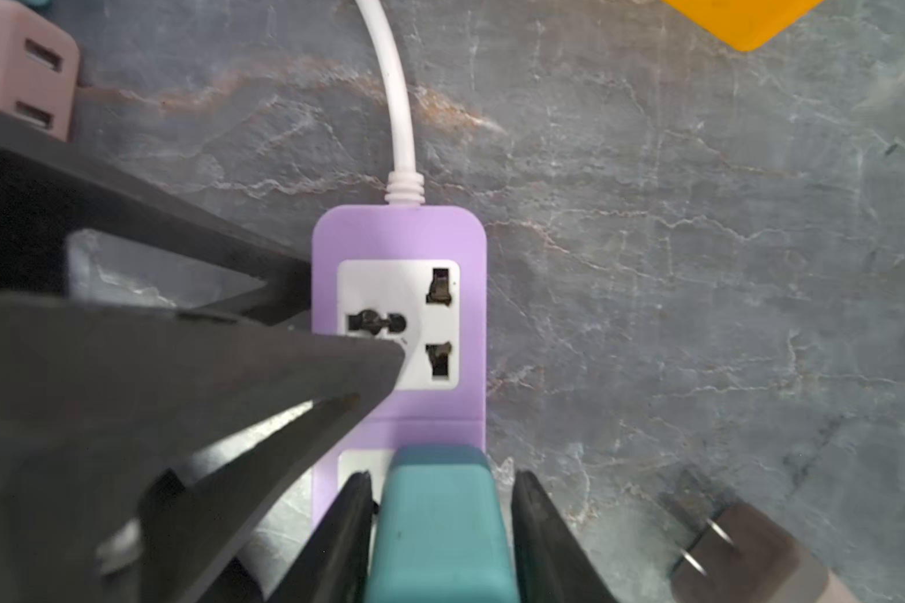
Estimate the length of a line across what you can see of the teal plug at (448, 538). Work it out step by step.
Actual size ~ 2.6 cm
Edges: (374, 538), (507, 538)
Apparent size = 507 - 374 = 133 px
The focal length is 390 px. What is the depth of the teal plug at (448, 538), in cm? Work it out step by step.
Depth = focal length * actual size / apparent size = 390 * 2.6 / 133 = 7.6 cm
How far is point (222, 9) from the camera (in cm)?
13.7
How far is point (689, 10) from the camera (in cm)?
13.7
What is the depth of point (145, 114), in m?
0.137
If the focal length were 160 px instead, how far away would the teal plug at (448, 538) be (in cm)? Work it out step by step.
Depth = focal length * actual size / apparent size = 160 * 2.6 / 133 = 3.1 cm
